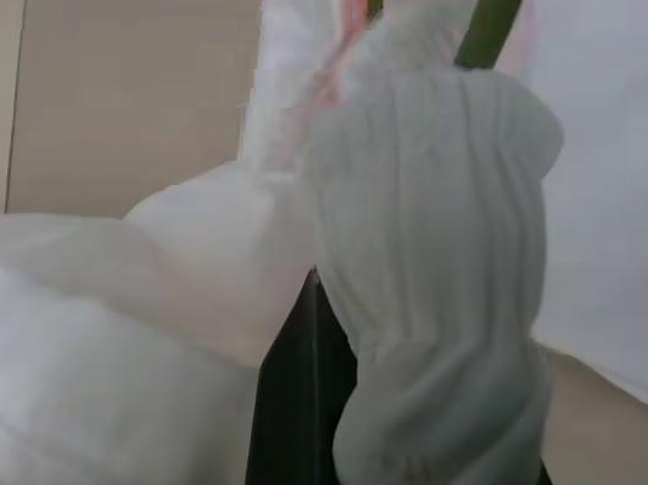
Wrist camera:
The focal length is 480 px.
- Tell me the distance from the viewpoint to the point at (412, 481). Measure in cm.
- 7 centimeters.
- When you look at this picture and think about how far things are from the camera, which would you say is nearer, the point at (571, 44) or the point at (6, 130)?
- The point at (571, 44).
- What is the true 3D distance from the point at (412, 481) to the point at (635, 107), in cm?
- 18 centimeters.
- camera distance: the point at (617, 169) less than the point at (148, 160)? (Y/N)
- Y.
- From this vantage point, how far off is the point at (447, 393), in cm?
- 7 centimeters.
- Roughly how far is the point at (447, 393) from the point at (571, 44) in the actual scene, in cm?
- 18 centimeters.
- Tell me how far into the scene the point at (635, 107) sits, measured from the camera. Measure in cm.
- 19 centimeters.
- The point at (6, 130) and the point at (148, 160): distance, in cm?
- 10 centimeters.
